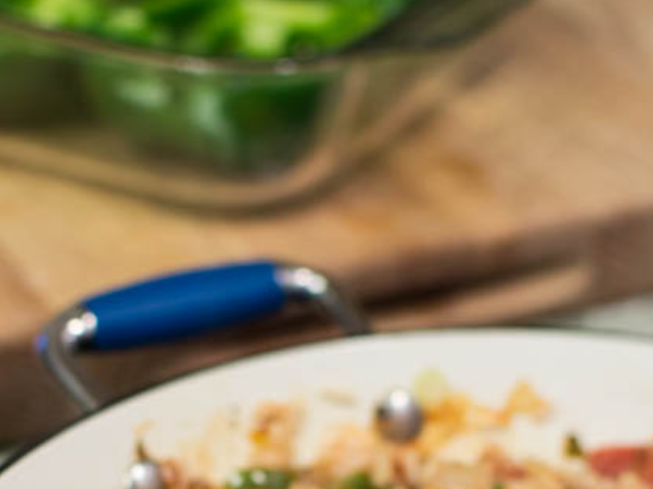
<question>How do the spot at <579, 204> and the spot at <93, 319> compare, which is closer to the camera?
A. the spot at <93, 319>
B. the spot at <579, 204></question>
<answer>A</answer>
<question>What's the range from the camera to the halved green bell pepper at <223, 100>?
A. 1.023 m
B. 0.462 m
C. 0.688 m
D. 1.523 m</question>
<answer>C</answer>
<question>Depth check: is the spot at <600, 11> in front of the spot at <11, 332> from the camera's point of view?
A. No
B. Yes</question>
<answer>A</answer>
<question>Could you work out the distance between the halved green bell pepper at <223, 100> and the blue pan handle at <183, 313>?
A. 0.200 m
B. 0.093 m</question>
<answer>B</answer>
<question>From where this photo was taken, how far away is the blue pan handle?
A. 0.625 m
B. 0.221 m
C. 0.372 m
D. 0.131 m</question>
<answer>A</answer>
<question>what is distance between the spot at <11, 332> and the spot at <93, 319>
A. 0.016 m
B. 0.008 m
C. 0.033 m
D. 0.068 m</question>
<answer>D</answer>
